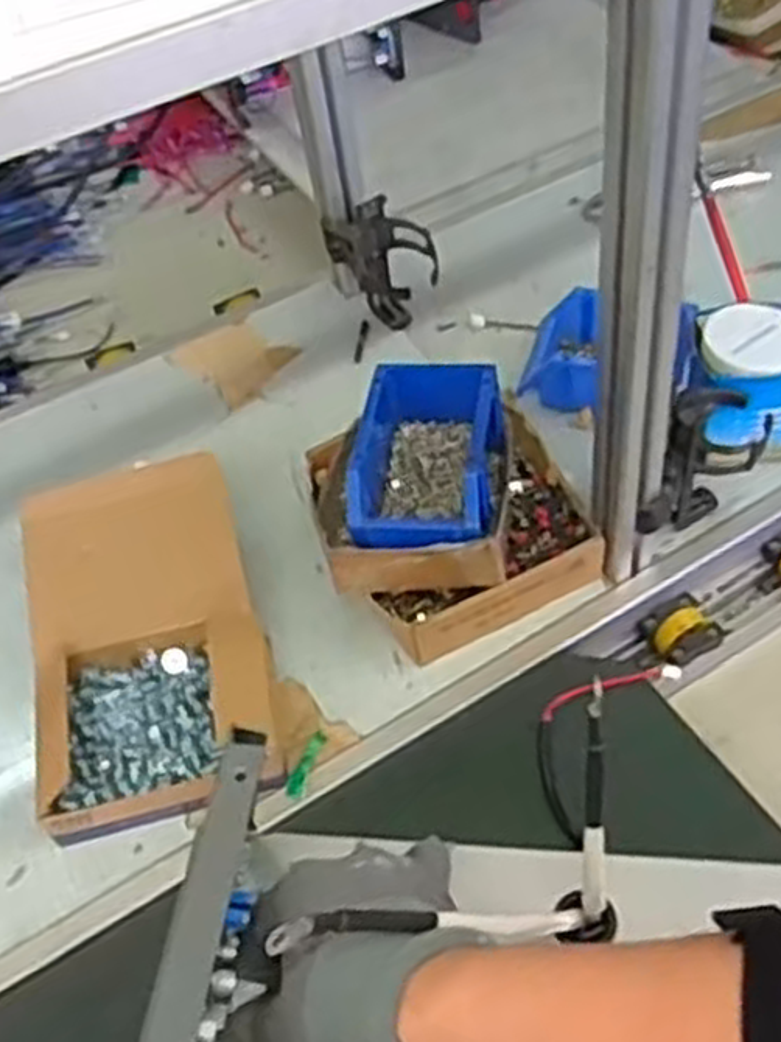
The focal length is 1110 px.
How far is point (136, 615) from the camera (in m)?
0.80
